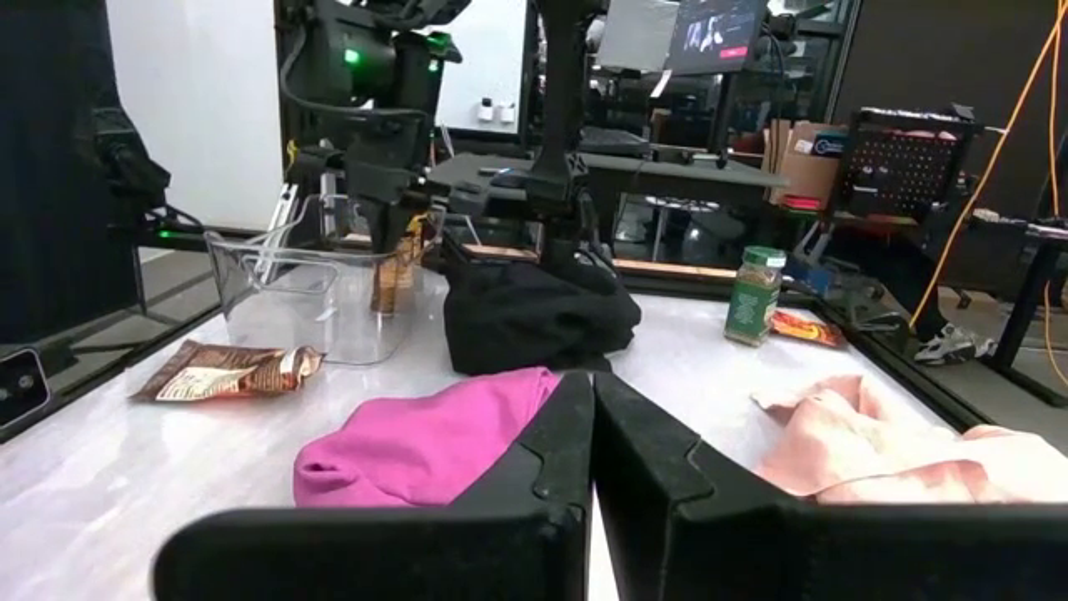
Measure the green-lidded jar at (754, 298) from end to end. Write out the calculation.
Physical size ≈ 11.1 cm
Edge pixels: (744, 343), (766, 247)
Size in pixels = sqrt((766 - 744)^2 + (343 - 247)^2) = 98 px
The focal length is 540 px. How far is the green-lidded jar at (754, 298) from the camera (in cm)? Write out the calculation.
Distance = focal length * physical size / size in pixels = 540 * 11.1 / 98 = 61.2 cm
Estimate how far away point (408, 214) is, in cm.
50.7
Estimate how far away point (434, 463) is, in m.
0.32
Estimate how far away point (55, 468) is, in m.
0.34
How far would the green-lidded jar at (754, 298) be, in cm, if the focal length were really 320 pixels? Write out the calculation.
Distance = focal length * physical size / size in pixels = 320 * 11.1 / 98 = 36.2 cm
